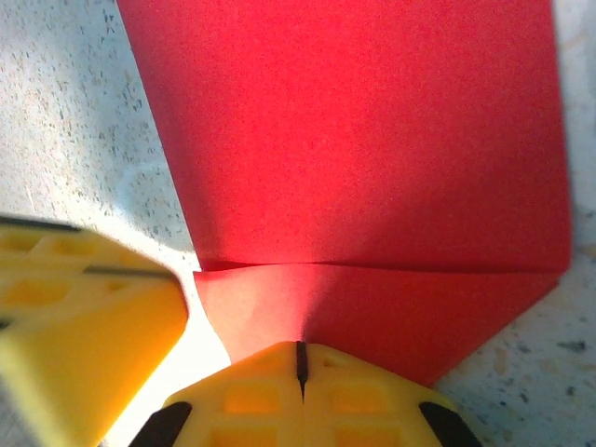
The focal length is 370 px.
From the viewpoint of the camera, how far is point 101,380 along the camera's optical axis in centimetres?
7.4

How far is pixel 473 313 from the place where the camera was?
0.06m

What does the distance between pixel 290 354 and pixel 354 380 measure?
17mm

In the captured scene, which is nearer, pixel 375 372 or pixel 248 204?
pixel 375 372

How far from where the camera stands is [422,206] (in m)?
0.06

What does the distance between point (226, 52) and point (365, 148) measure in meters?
0.04

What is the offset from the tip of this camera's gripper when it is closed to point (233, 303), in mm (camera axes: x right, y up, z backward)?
(-21, 12, -17)

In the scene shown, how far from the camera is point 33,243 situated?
93 millimetres

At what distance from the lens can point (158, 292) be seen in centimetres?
8.5

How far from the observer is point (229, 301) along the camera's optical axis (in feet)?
0.36

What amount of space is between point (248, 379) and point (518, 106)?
0.06 metres

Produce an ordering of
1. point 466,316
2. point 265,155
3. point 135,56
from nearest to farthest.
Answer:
point 466,316 → point 265,155 → point 135,56

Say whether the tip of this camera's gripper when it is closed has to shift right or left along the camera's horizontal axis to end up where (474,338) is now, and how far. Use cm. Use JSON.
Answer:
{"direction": "right", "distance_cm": 2.8}

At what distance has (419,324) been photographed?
0.224 ft

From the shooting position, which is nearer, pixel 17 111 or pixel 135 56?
pixel 135 56

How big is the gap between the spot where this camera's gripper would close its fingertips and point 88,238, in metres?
0.07

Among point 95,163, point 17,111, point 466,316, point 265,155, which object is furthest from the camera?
point 17,111

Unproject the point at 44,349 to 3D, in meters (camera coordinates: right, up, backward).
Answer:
(-0.045, -0.022, -0.064)

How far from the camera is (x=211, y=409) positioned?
0.06 m

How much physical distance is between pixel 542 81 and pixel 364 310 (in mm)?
50

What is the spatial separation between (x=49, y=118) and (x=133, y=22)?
0.11 m

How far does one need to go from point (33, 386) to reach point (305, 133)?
0.222ft

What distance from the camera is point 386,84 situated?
0.06 m

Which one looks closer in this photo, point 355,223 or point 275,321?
point 355,223

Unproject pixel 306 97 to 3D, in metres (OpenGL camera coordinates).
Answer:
(0.001, 0.025, -0.071)

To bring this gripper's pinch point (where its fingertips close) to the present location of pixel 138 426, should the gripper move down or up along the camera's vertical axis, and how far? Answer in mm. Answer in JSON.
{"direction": "down", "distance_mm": 103}

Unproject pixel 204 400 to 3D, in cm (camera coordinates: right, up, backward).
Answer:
(-1.6, -3.0, -6.3)
